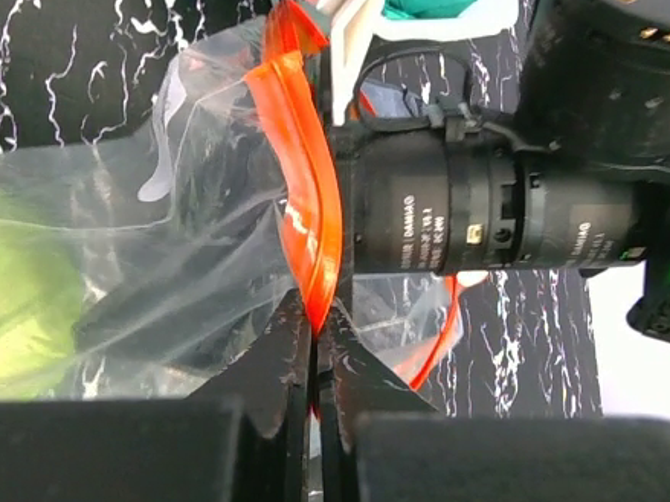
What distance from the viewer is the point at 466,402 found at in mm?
590

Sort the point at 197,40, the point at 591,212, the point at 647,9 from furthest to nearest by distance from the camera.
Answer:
the point at 197,40
the point at 591,212
the point at 647,9

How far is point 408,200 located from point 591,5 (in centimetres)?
7.9

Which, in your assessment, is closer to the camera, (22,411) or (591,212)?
(22,411)

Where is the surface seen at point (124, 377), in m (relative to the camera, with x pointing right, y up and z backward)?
(-0.113, -0.068, -0.320)

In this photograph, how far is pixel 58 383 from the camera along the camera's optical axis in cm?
30.3

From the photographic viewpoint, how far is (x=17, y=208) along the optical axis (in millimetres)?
300

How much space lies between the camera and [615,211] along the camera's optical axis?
192mm

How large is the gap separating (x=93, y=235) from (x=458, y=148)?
0.217m

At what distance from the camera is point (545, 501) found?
33 mm

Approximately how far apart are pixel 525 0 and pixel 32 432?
3.133ft

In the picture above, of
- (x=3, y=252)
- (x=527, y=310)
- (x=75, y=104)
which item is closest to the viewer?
(x=3, y=252)

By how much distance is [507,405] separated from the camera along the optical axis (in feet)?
2.130

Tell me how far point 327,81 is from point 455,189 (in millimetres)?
54

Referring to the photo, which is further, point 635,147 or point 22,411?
point 635,147

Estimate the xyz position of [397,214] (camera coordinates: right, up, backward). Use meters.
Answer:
(0.020, 0.012, -0.195)

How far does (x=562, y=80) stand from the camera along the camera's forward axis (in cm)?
16.0

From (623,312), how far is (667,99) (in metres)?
0.799

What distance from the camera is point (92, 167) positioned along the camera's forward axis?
33.3cm

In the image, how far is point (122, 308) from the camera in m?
0.326

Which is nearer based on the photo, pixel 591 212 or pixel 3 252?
pixel 591 212

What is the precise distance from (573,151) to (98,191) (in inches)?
10.07

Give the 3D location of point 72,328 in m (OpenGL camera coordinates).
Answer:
(-0.138, -0.041, -0.311)
